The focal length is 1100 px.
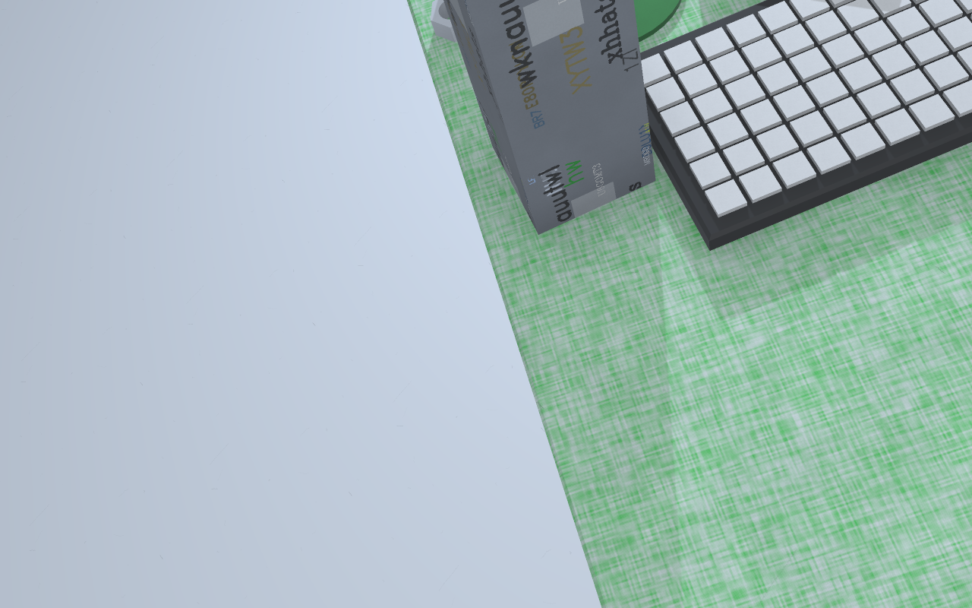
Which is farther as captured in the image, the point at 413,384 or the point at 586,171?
the point at 413,384

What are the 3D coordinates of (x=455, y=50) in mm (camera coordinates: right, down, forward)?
(-19, -154, 672)

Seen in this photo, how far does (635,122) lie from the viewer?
54.9 centimetres

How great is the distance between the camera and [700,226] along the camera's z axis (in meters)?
0.567

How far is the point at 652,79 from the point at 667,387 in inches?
7.04

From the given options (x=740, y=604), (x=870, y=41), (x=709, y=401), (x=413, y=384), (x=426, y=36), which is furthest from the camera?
(x=413, y=384)

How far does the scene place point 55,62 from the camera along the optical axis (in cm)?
162.5

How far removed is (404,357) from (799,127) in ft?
2.497

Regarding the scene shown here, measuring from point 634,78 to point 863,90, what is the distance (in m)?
0.143

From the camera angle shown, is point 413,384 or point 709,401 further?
point 413,384

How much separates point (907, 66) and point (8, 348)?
117.6 centimetres

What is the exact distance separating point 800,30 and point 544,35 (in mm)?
201

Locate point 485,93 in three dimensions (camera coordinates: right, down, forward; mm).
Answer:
(0, -101, 532)

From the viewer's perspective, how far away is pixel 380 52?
1.504 m

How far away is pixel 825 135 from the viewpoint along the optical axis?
57.1 centimetres

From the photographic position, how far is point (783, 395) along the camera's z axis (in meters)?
0.528

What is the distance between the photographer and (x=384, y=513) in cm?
119.1

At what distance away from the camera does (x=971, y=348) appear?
52.0 cm

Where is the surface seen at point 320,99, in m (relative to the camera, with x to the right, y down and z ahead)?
(-0.223, -0.276, 1.486)

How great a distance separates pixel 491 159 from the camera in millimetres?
628

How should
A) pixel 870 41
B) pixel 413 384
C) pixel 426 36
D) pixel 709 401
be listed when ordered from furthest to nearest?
pixel 413 384 > pixel 426 36 > pixel 870 41 > pixel 709 401

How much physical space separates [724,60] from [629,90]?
10.6cm
